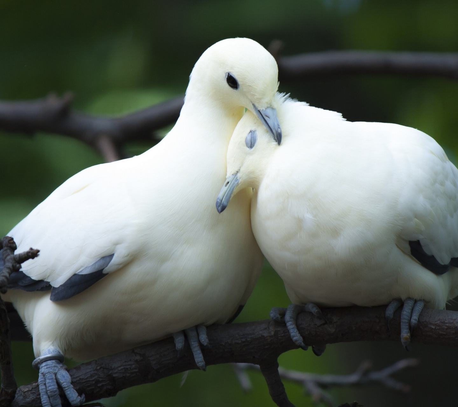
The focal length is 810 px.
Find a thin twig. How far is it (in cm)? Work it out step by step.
Location: (333, 380)
Endpoints: (239, 380), (417, 364)
Size in pixels = sqrt((417 - 239)^2 + (380 - 364)^2) = 179 px
True size: about 12.0 cm
Depth = focal length * true size / size in pixels = 810 * 12.0 / 179 = 54.3 cm
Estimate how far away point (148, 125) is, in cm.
59.4
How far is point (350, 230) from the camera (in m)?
0.342
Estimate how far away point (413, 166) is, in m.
0.355
